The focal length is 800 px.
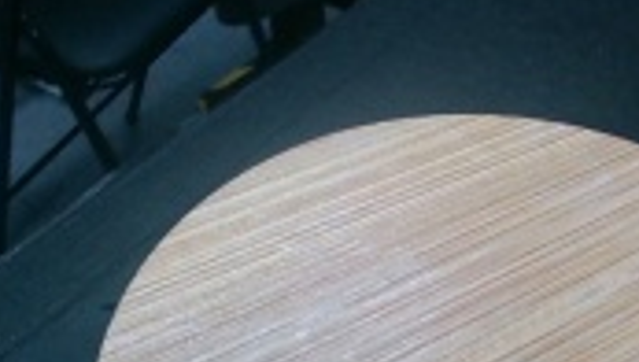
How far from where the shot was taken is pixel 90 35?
118.6 centimetres

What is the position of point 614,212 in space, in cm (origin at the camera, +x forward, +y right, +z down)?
(8.8, 3.3, 0.3)

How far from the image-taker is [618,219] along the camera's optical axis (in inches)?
3.41

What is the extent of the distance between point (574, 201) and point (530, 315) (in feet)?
0.059

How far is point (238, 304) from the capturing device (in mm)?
80

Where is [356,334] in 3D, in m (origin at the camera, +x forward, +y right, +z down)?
(0.076, 0.004, 0.015)

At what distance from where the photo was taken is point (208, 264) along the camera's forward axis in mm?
84

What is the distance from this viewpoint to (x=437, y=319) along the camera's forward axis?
77 millimetres

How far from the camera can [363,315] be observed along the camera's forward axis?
0.256 feet

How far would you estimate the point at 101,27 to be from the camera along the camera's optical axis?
1196 mm

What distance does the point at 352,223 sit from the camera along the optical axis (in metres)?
0.088

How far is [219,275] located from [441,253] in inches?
0.92

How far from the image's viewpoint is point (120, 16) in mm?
1217

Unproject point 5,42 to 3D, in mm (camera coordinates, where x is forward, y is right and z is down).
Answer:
(1126, -413, -180)
